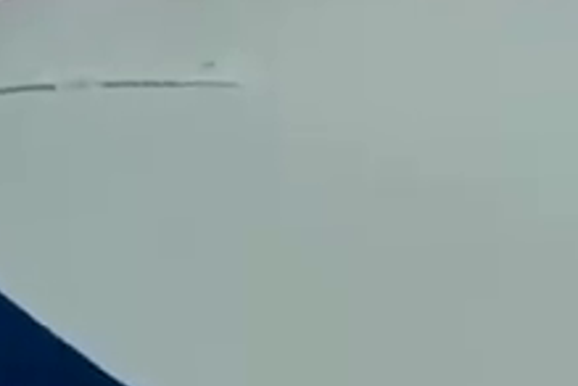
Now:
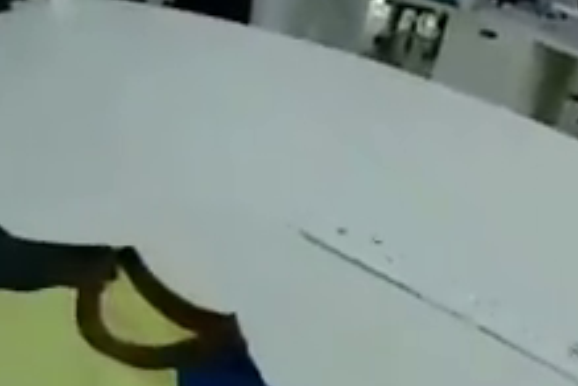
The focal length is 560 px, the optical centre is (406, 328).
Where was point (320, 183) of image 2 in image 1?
[7, 59]
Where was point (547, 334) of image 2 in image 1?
[175, 67]
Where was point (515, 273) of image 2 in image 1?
[163, 43]
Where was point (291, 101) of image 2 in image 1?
[11, 23]
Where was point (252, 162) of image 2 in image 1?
out of view
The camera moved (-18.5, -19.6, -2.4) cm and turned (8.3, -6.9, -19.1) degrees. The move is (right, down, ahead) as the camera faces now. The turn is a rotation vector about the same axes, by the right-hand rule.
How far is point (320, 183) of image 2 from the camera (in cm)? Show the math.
In image 1: (7, 59)
Lens distortion: too large to triangulate
Estimated depth: about 56.8 cm
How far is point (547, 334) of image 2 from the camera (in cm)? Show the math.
In image 1: (175, 67)
Lens distortion: too large to triangulate
Estimated depth: about 45.4 cm
